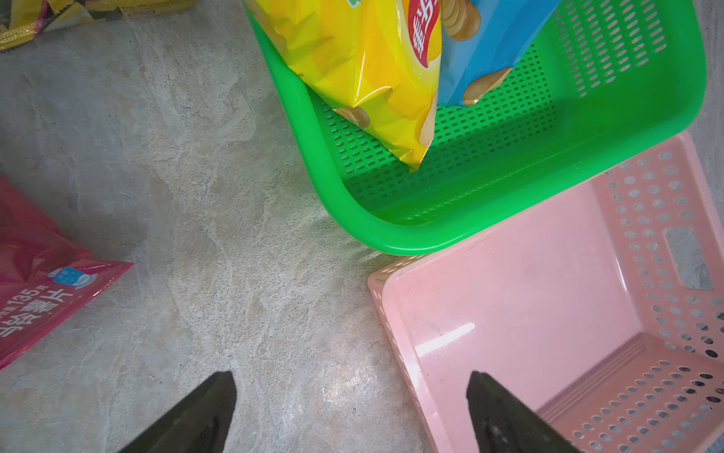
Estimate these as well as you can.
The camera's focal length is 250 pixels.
Going sideways, which direction moves the gripper away from the magenta bag @ (54, 276): right or left?

right

how far and which way, in camera directions (left/right, up/down, forward/back), is the pink basket @ (556, 304) from the magenta bag @ (54, 276)?

right 40.8 centimeters; down 5.3 centimeters; forward 14.4 centimeters

